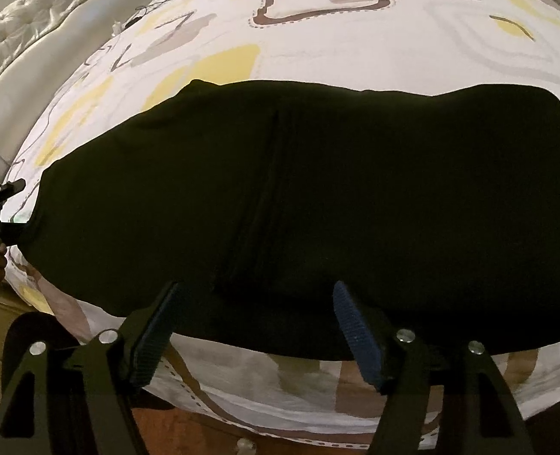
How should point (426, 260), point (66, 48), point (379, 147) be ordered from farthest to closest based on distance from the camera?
1. point (66, 48)
2. point (379, 147)
3. point (426, 260)

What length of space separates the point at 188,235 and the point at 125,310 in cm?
7.6

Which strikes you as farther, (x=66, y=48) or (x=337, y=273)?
(x=66, y=48)

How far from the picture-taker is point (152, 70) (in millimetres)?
371

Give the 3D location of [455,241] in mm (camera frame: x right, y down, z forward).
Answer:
(92, 8, 115)

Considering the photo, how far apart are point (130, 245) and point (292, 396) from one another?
162mm

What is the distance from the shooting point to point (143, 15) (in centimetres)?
77.5

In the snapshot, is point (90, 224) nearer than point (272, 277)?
No

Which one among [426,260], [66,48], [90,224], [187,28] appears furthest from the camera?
[66,48]

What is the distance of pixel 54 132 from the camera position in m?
0.454

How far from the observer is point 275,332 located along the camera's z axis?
0.131m

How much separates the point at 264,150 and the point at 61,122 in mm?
654

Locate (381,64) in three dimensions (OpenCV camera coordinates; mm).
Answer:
(104, -156, 207)

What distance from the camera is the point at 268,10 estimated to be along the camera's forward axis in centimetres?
34.5

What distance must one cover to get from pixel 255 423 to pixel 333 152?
0.235 m

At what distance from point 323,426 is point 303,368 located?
0.089 meters

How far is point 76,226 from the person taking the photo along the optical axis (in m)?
0.213

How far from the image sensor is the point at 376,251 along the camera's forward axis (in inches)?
5.09

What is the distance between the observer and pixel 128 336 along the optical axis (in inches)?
2.78

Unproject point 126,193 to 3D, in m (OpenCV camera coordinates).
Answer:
(-0.138, -0.030, 0.206)

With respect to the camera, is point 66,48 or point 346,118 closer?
point 346,118

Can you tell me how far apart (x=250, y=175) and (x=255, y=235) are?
4.6 cm

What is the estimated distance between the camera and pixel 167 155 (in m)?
0.210
